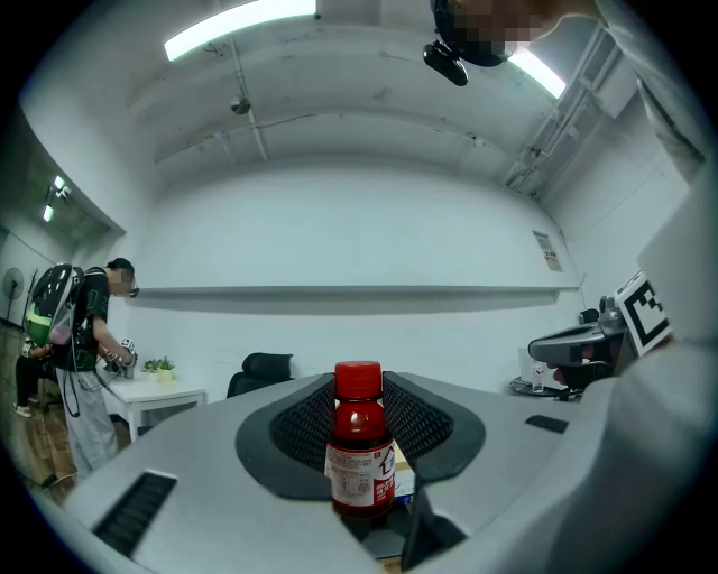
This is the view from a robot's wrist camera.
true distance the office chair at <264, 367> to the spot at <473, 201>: 2.4 meters
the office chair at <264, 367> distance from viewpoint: 0.9 meters
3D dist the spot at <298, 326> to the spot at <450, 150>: 2.5 meters
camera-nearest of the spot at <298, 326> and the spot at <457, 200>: the spot at <298, 326>
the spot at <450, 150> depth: 1.5 meters
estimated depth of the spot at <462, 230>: 1.3 meters
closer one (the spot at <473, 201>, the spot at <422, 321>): the spot at <422, 321>
